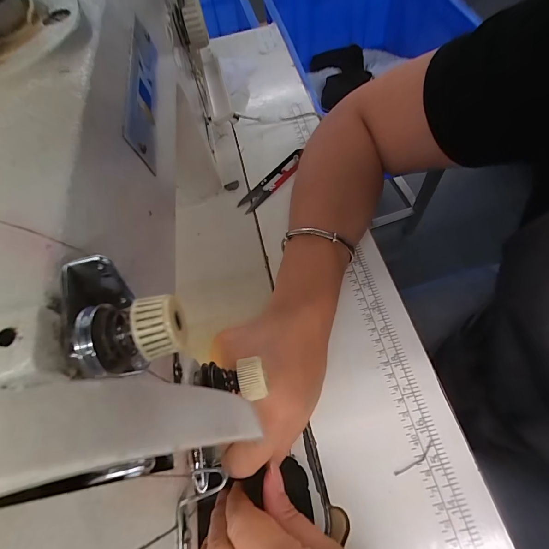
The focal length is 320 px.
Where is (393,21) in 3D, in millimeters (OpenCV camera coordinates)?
(324, -689, 860)

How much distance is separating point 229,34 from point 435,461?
632 millimetres

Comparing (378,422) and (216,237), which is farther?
(216,237)

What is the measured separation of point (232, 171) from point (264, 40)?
262 millimetres

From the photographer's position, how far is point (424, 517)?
219 mm

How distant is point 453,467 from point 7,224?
11.52 inches

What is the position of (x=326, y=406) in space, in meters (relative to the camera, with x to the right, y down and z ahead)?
(0.042, 0.107, 0.256)

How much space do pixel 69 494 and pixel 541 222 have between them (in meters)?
0.311

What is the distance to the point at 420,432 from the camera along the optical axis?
242 millimetres

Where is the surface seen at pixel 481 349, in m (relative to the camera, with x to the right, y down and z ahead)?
(0.262, 0.094, 0.398)

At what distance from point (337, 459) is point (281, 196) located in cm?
26.0

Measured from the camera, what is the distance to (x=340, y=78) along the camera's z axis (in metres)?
0.813

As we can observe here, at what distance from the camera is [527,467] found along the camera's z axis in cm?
30.3

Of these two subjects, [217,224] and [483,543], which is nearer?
[483,543]

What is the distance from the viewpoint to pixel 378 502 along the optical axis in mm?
226

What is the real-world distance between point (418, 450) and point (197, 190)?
31.9 cm

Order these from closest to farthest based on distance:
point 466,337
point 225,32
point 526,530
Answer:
point 526,530 < point 466,337 < point 225,32

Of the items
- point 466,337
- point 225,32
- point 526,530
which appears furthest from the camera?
point 225,32

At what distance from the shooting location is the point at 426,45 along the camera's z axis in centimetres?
83.4

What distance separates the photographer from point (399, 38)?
0.855m

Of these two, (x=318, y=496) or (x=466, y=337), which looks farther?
(x=466, y=337)

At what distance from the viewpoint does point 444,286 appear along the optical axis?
0.488m

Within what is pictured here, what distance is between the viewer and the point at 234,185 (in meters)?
0.369
